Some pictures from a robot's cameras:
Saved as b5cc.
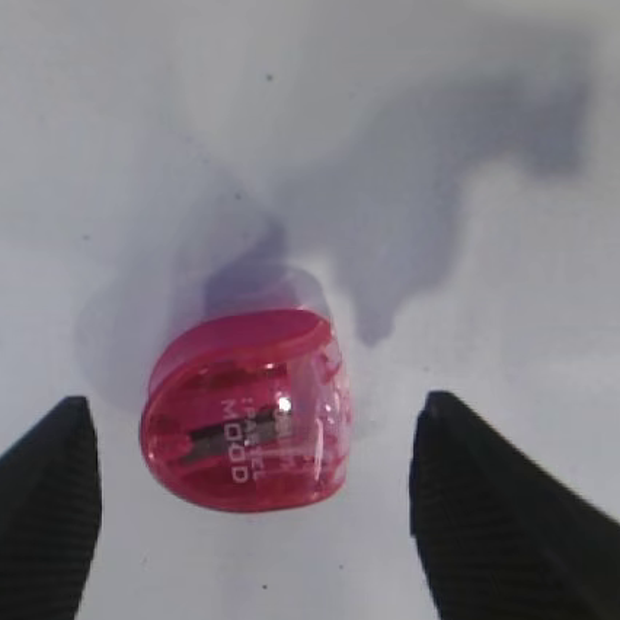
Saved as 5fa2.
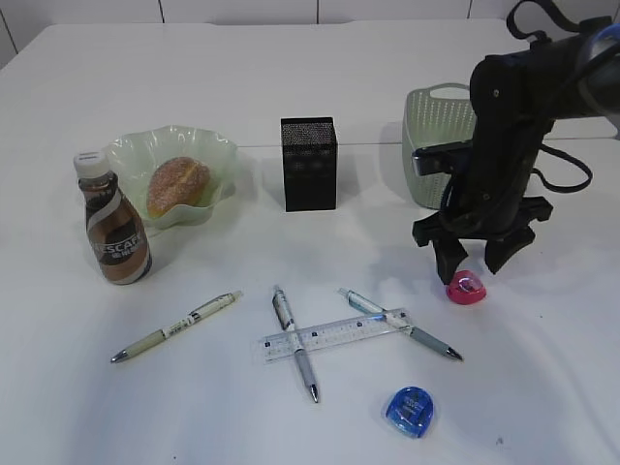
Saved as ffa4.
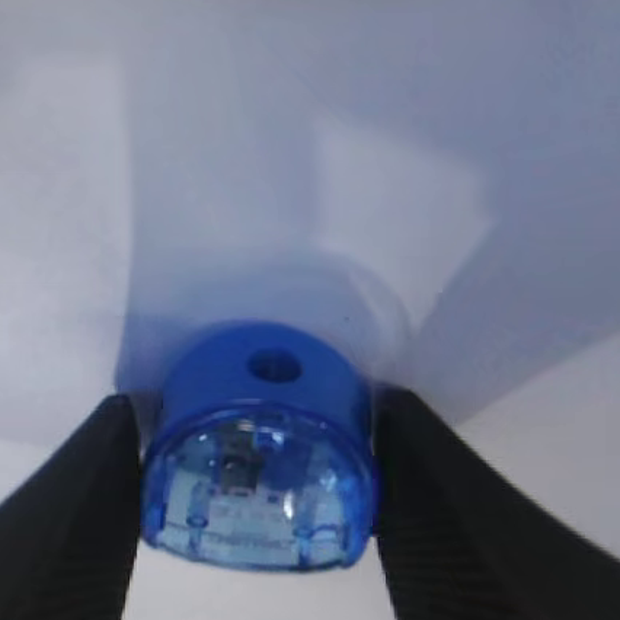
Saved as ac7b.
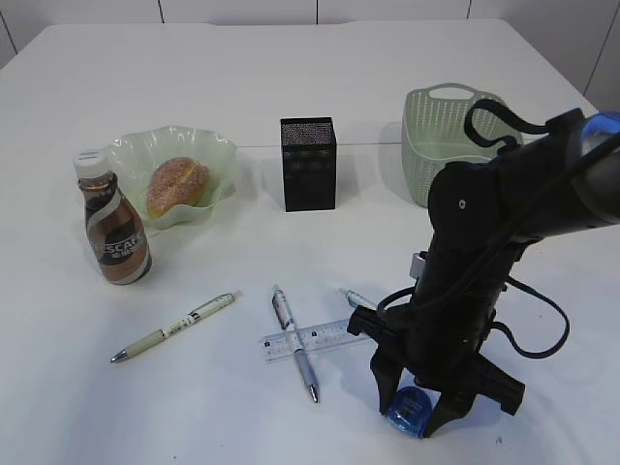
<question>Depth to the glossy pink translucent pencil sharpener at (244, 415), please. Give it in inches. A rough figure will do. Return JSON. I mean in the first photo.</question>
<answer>{"value_in": 5}</answer>
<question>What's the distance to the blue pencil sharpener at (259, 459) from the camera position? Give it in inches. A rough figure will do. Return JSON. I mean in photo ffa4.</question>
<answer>{"value_in": 4}</answer>
